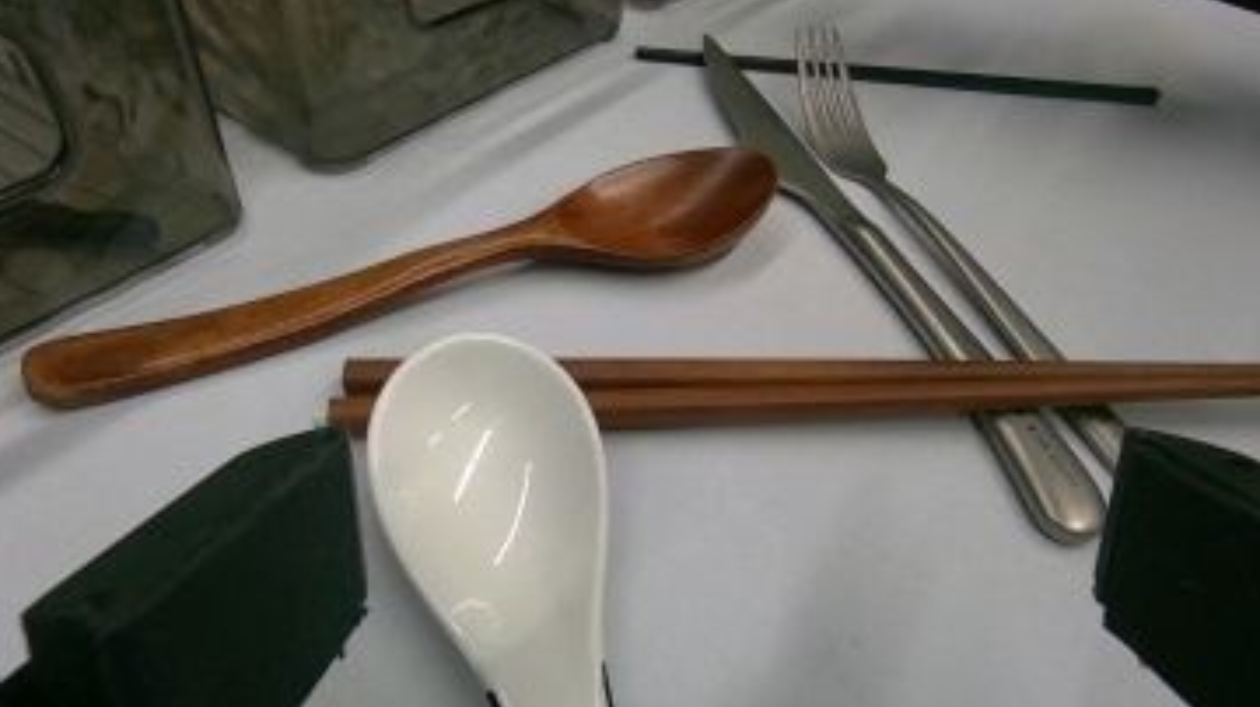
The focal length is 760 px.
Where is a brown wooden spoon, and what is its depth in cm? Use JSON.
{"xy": [670, 208], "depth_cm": 20.8}
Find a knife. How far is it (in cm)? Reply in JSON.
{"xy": [1062, 495], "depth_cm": 17.0}
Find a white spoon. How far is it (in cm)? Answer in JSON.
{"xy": [484, 432], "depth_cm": 14.6}
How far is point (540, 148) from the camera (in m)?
0.240
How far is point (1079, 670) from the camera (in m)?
0.147
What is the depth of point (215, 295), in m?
0.179
